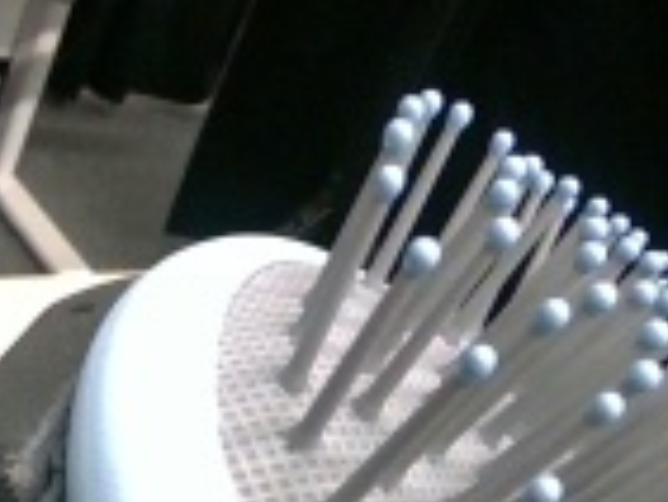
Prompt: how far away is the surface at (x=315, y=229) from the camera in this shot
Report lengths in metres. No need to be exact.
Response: 1.67 metres

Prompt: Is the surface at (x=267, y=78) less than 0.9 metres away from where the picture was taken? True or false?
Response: false

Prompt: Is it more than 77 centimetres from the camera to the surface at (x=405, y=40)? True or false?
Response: true

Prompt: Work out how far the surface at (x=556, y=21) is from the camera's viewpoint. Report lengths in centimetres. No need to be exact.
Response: 152 centimetres

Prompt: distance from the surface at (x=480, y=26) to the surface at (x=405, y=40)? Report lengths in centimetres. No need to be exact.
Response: 13 centimetres

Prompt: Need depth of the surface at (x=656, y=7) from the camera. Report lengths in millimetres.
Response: 1417 millimetres

